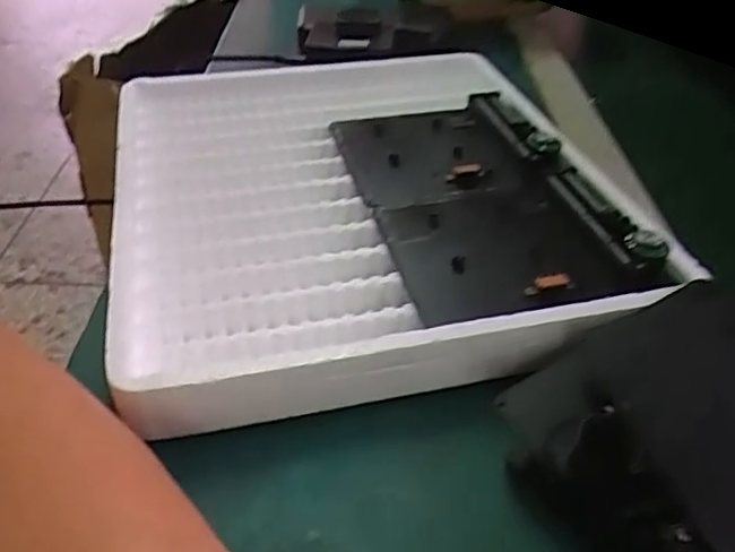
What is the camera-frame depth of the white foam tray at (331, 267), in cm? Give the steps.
Opposite edges: (105, 359), (709, 271)
Actual size across the line of sight ≈ 39.6 cm
Size in pixels = sqrt((709 - 105)^2 + (359 - 271)^2) = 610 px
Focal length ≈ 670 px
Depth = focal length * actual size / size in pixels = 670 * 39.6 / 610 = 43.5 cm
